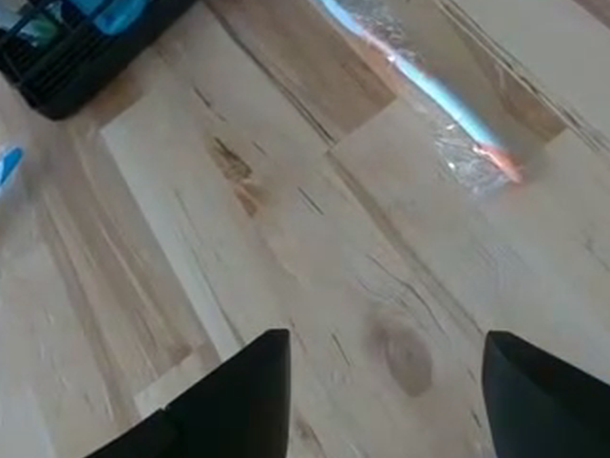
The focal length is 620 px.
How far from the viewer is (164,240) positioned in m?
0.302

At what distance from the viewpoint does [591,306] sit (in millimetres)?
221

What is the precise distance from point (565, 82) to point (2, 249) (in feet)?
0.958

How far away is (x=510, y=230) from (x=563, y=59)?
0.271 feet

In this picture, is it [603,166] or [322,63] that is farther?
[322,63]

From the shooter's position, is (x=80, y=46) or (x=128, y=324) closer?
(x=128, y=324)

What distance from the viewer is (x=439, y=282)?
24.5cm

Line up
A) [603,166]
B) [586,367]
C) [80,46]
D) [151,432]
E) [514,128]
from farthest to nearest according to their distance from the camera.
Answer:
[80,46] > [514,128] > [603,166] > [586,367] > [151,432]

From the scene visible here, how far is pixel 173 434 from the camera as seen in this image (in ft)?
0.224

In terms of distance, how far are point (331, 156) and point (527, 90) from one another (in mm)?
91

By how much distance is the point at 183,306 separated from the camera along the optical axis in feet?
0.931

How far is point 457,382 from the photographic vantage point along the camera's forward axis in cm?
22.7

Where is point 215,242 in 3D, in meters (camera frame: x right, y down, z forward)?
(-0.041, 0.006, 0.291)

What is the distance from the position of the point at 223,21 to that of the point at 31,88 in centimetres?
11.1

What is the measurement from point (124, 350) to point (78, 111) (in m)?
0.148

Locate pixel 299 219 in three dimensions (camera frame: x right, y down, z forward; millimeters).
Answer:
(-2, -4, 279)

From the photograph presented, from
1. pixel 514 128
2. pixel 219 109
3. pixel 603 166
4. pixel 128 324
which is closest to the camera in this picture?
pixel 603 166

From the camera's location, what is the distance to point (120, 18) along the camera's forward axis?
339mm

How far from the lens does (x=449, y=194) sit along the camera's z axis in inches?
10.16

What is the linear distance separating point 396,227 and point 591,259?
7.9 cm

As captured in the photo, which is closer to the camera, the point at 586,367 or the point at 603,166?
the point at 586,367

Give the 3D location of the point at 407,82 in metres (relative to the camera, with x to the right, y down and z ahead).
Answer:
(0.048, -0.068, 0.288)

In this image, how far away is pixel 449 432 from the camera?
22.2 cm
